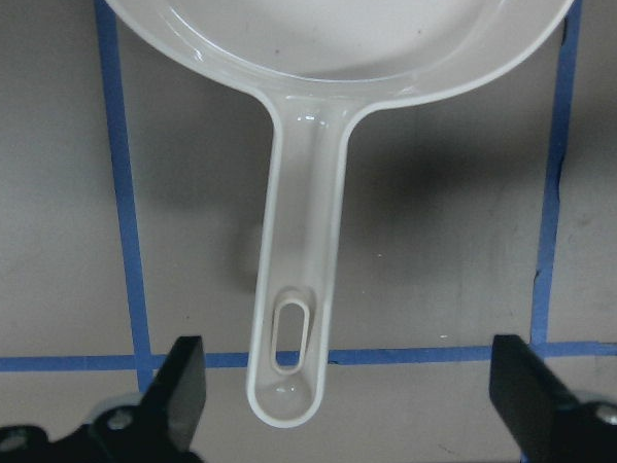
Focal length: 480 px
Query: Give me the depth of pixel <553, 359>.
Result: 29.5 cm or so.
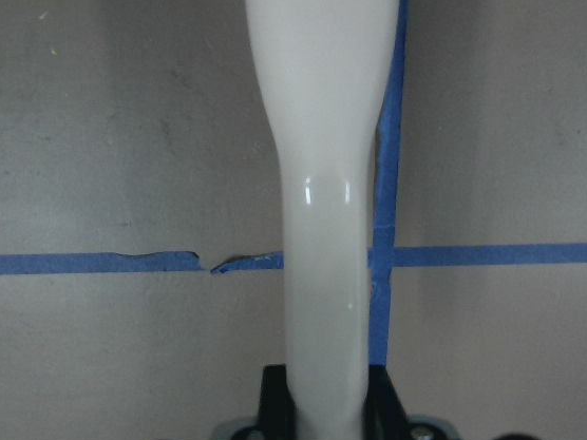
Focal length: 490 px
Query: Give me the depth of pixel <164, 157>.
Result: 20.7 cm or so.
